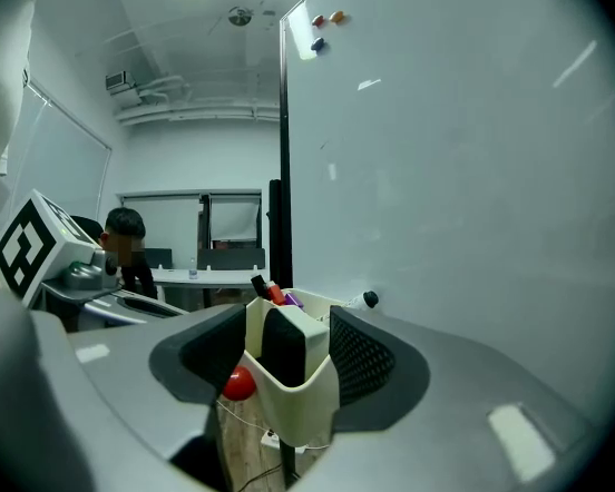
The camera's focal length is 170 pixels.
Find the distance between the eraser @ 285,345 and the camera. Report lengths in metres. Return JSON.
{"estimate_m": 0.11}
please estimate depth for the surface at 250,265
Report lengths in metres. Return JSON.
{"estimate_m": 1.92}
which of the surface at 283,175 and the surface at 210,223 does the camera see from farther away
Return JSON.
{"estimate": "surface at 210,223"}
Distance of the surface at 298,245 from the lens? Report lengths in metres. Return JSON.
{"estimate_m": 0.23}
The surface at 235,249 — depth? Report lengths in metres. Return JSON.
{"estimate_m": 1.87}
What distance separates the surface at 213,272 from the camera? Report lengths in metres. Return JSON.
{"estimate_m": 1.69}
